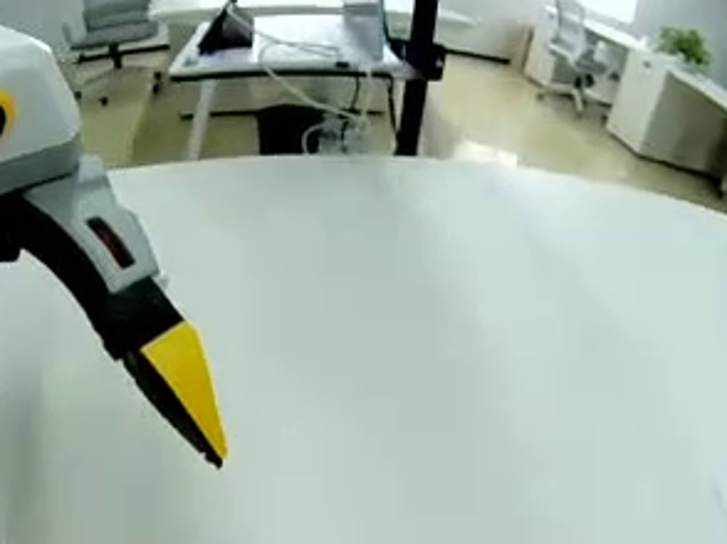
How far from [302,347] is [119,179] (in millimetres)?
331

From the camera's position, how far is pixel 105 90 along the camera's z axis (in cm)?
309.1

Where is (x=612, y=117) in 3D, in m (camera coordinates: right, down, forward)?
(1.660, -1.127, 3.158)

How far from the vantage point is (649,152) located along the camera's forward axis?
293.7 centimetres

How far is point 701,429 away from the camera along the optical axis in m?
0.366

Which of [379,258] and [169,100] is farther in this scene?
[169,100]

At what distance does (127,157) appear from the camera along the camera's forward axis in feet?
7.354

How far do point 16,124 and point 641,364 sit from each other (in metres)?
0.459

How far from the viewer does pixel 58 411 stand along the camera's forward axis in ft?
0.949

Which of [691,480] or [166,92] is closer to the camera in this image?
[691,480]

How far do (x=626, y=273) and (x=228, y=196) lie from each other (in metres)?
0.421

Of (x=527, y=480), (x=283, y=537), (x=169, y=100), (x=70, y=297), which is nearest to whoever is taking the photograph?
(x=283, y=537)

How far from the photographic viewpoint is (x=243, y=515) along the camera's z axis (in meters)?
0.254

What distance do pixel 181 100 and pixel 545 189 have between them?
2.729m

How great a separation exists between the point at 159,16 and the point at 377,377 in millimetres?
1857

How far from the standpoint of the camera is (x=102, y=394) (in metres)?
0.305

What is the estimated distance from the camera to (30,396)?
11.62 inches

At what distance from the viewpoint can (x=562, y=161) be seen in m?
2.618

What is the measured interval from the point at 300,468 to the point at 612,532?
20.4cm

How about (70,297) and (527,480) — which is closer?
(527,480)

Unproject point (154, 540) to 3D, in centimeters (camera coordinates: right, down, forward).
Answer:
(-10.8, 13.8, 23.3)

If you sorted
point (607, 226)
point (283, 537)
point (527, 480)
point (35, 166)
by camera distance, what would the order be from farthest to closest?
point (607, 226) → point (527, 480) → point (283, 537) → point (35, 166)

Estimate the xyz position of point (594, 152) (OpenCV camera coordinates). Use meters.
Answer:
(1.381, -0.792, 2.906)
